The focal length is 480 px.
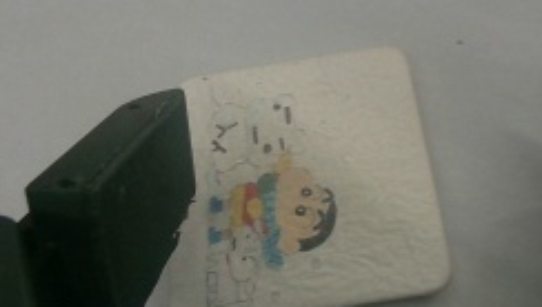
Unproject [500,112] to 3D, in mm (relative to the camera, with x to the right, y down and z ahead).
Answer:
(53, -9, 105)

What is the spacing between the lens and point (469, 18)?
11.5cm

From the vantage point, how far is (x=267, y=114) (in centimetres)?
11.2

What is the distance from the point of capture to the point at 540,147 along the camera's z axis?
10.0 cm

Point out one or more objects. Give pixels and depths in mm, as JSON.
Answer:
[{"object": "small white square card", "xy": [318, 187], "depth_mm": 103}]

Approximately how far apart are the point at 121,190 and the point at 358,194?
5.0 cm

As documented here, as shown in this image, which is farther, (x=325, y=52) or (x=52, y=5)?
(x=52, y=5)

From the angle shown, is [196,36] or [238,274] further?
[196,36]

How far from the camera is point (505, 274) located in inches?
3.68

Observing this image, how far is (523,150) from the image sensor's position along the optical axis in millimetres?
101

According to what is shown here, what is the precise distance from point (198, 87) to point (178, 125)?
3.3 cm

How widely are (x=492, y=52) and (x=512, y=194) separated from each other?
36mm

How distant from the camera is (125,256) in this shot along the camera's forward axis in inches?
2.83

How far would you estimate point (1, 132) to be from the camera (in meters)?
0.133

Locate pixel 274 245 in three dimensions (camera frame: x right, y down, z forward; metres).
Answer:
(0.001, 0.019, 0.101)

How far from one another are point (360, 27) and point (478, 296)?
7.0cm

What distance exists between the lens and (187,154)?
0.094 metres

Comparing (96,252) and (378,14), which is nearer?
(96,252)
